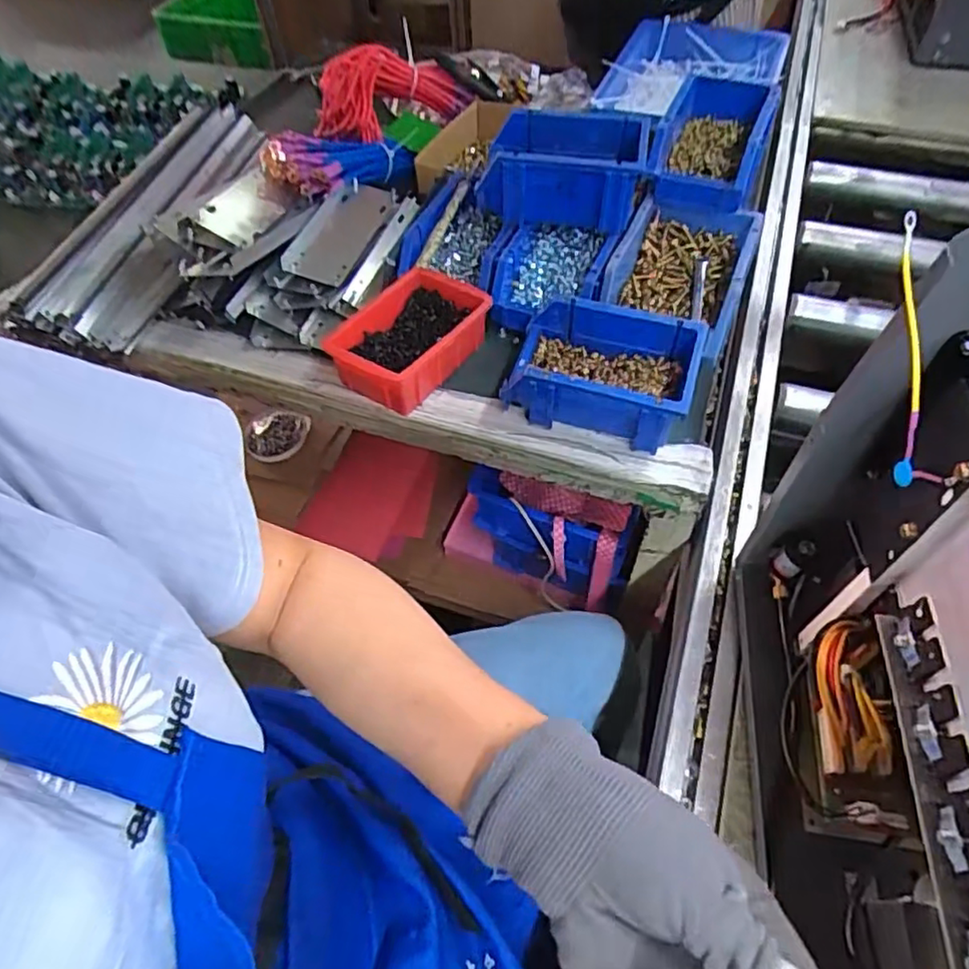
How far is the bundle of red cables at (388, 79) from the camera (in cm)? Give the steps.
Edge pixels: (319, 85), (471, 100)
Actual size ≈ 19.4 cm
Apparent size = sqrt((471 - 319)^2 + (100 - 85)^2) = 153 px
Focal length ≈ 640 px
Distance from the camera = focal length * actual size / apparent size = 640 * 19.4 / 153 = 81.2 cm
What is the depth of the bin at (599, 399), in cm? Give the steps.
Edge pixels: (520, 350), (694, 393)
Actual size ≈ 16.2 cm
Apparent size = sqrt((694 - 520)^2 + (393 - 350)^2) = 179 px
Distance from the camera = focal length * actual size / apparent size = 640 * 16.2 / 179 = 57.9 cm
